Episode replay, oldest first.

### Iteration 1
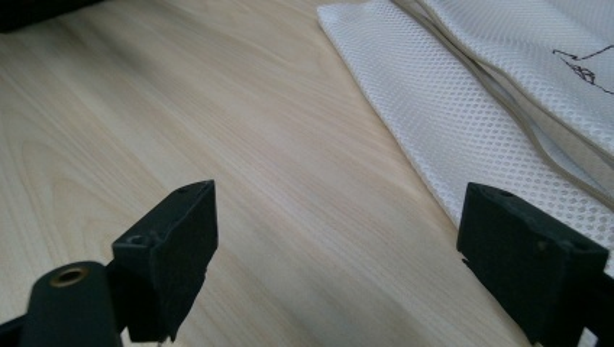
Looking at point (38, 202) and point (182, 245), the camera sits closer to point (182, 245).
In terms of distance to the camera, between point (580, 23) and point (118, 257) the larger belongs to point (580, 23).

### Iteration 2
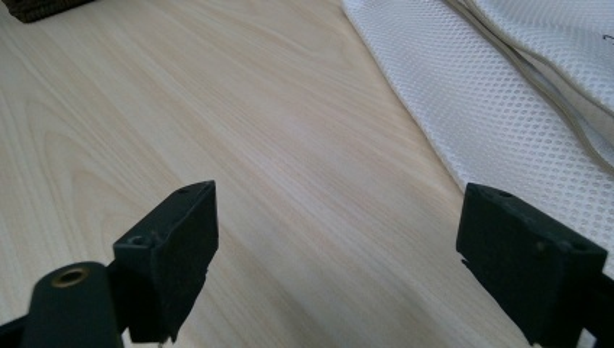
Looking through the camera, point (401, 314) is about twelve centimetres away.
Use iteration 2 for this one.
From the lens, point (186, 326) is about twelve centimetres away.
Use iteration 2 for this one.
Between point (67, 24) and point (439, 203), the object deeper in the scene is point (67, 24).
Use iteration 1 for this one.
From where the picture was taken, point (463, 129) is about eighteen centimetres away.
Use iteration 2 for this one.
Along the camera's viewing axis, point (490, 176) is fifteen centimetres out.
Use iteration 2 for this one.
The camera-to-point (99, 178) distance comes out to sixteen centimetres.
